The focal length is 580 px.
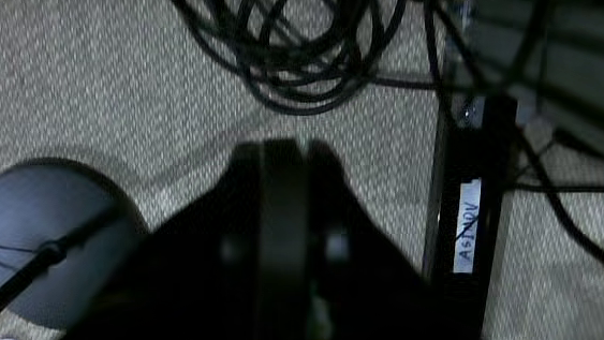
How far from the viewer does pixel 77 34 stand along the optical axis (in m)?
0.716

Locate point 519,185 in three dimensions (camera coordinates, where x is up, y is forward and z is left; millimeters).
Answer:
(-20, 746, -274)

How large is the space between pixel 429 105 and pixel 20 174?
52.9 centimetres

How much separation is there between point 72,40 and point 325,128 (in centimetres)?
32.9

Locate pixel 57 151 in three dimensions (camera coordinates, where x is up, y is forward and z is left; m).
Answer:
(0.023, 0.763, 0.323)

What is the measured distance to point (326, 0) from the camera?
2.255ft

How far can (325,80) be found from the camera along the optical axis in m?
0.719

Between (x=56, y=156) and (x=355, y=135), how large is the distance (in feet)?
1.291

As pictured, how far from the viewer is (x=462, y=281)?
745 mm

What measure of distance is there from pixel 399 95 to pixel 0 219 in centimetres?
54.9

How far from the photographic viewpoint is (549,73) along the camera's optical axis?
376mm

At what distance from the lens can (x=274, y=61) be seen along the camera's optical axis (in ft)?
2.341

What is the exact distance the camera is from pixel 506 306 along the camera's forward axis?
31.60 inches

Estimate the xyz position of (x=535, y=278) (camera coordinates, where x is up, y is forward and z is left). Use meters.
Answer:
(-0.147, 0.787, -0.315)

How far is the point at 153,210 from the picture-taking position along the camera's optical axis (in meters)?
0.781

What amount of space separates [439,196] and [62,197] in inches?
19.06

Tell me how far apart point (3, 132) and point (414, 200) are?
54.5 centimetres

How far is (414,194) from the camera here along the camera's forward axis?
2.494 feet
